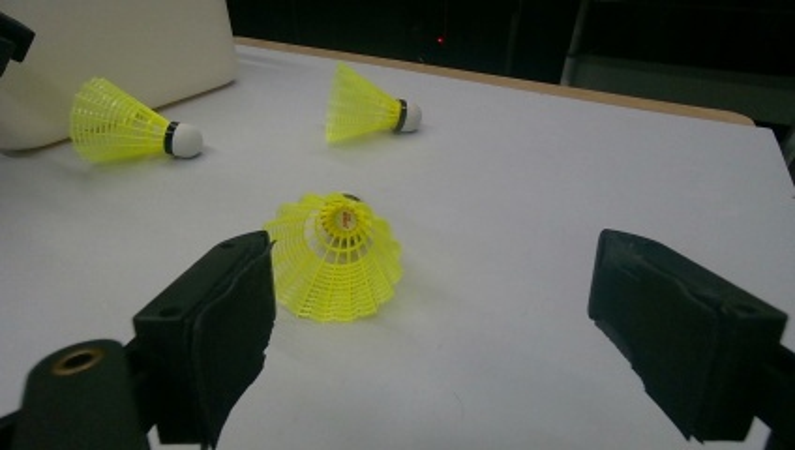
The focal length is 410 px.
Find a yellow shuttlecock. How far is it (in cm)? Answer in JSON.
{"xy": [338, 270], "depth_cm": 21.4}
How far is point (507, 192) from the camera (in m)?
0.282
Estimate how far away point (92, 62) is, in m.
0.341
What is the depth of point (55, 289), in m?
0.210
